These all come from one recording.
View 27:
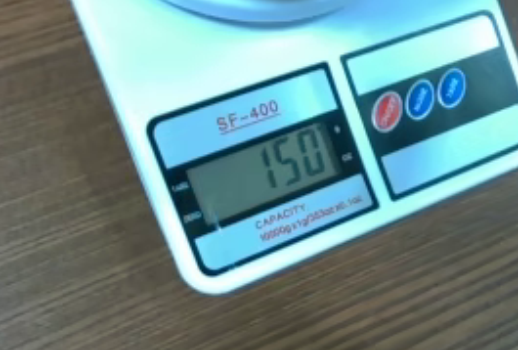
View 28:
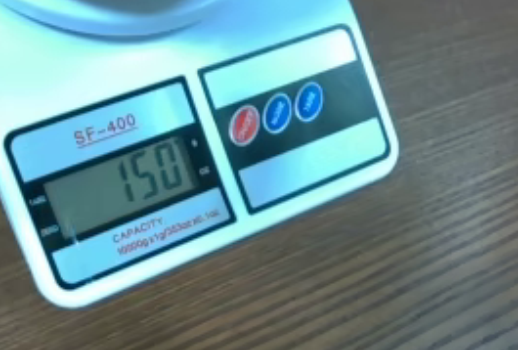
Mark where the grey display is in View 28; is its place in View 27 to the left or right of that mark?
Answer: right
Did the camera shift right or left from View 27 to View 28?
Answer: right
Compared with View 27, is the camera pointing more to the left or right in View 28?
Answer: right
